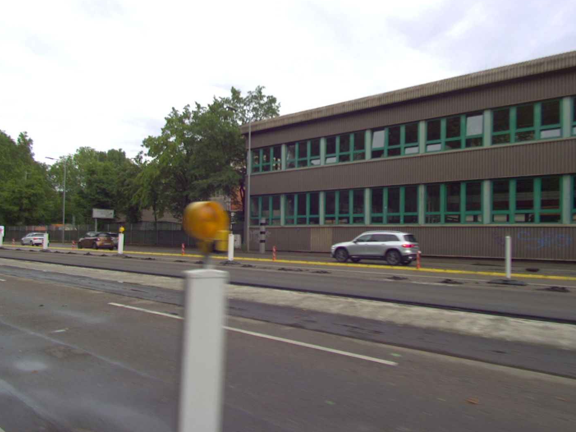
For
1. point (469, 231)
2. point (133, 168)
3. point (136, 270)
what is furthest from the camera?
point (133, 168)

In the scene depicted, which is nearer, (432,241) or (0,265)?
(0,265)

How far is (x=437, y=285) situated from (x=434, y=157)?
18064 mm

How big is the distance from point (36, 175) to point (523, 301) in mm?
72019

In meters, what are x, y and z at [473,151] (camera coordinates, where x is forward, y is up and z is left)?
(24.55, 3.58, -10.58)

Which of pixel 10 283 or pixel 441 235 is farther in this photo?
pixel 441 235

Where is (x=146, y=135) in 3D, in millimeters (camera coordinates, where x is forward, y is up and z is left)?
(42692, 8333, 15045)

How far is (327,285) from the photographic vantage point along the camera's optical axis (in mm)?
9683

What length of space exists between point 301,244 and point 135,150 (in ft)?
67.5

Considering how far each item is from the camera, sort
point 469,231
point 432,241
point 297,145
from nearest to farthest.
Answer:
1. point 432,241
2. point 469,231
3. point 297,145

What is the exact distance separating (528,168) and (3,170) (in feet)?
276

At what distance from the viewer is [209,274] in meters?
11.7

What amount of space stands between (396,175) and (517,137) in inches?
265

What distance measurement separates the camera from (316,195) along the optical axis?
119 feet

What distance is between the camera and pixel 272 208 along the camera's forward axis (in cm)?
3322

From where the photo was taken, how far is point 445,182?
25531 millimetres

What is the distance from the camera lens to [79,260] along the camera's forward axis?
1553cm

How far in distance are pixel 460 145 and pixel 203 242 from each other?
22972mm

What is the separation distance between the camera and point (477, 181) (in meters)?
28.5

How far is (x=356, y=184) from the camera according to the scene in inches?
1137

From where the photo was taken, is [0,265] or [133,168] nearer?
[0,265]

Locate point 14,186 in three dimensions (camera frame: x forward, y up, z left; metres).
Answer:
(62.30, 4.68, 43.73)

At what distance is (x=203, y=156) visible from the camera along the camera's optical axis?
36408mm
